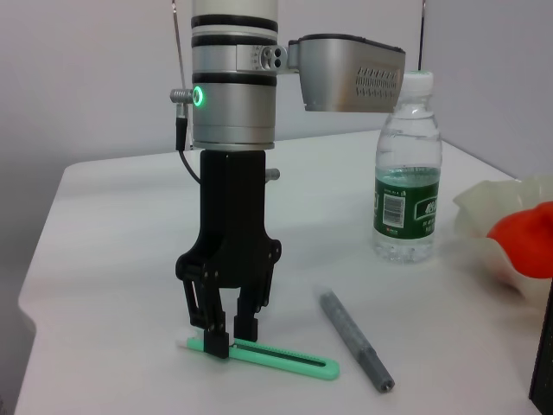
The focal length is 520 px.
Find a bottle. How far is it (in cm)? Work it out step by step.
Position in the image: (408, 173)
Edges: (405, 258), (411, 72)
Size in the image = √((411 − 405)² + (258 − 72)²) = 186 px
Real size ≈ 17.7 cm
Distance from the camera = focal length × real size ÷ size in the image = 520 × 17.7 ÷ 186 = 49.5 cm
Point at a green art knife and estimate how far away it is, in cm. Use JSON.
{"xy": [275, 356], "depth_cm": 38.8}
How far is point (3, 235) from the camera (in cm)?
85.6
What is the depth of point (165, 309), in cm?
45.9
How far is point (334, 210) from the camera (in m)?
0.64
